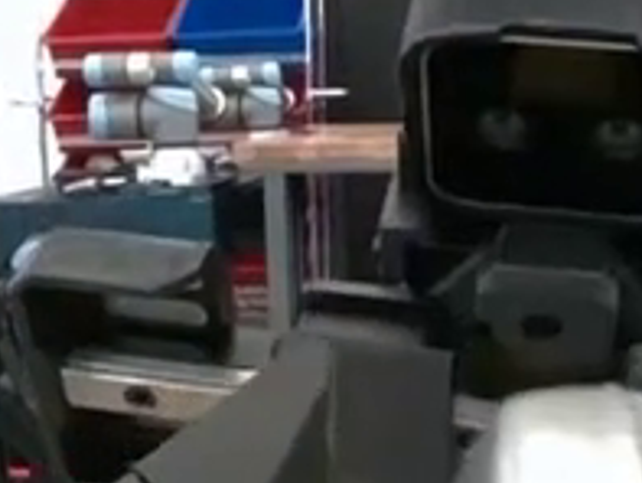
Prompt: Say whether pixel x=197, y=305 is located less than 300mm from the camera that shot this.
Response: yes

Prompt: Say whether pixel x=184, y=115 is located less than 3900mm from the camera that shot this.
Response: yes

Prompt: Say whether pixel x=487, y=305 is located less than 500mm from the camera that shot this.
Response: yes

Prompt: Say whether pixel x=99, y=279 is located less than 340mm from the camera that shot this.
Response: yes

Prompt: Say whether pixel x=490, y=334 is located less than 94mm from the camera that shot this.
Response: no

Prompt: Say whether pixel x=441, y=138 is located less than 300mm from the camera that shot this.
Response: yes

